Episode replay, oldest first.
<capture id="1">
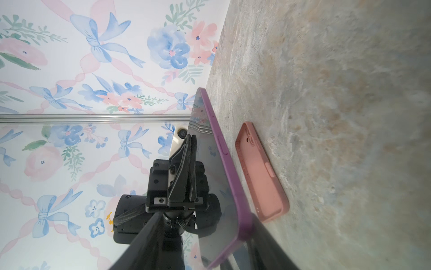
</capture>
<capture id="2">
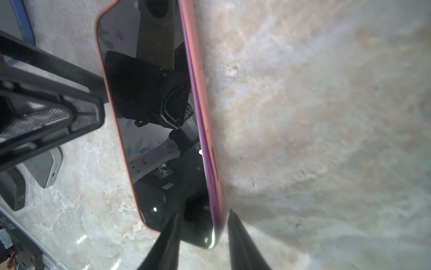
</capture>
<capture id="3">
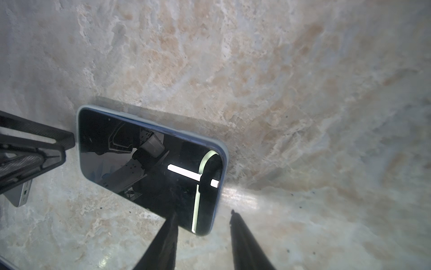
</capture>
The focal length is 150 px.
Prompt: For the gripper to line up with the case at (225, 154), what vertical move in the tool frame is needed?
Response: 23 millimetres up.

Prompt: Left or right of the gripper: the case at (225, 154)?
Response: Right.

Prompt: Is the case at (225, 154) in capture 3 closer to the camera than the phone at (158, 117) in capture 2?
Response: No.

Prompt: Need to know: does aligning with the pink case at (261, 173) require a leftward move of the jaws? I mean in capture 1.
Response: No.

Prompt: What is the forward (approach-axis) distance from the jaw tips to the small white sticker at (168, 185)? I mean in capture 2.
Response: 15 millimetres.

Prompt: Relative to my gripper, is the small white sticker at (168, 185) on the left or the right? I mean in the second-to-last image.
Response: Left.

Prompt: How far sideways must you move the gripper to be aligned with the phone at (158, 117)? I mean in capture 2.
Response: 27 millimetres left.

